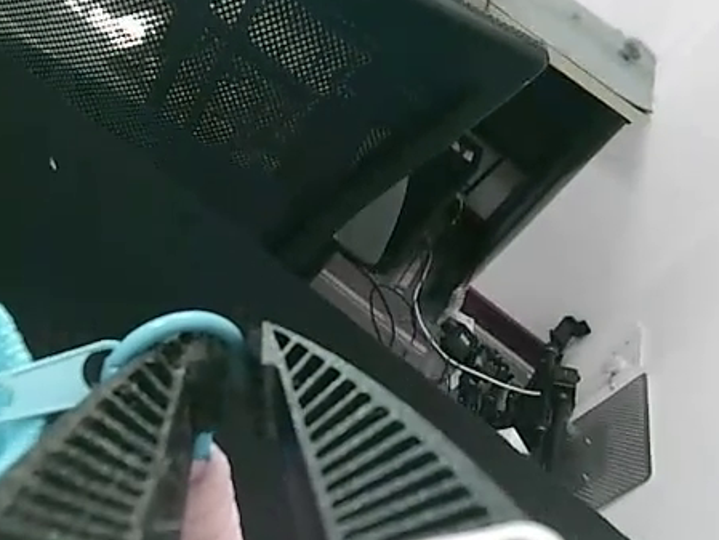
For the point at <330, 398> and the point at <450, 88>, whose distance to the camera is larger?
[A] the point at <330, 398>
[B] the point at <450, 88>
B
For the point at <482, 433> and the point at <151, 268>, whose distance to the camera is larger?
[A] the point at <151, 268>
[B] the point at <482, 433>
B
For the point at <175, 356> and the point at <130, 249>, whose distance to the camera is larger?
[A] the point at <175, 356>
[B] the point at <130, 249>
B
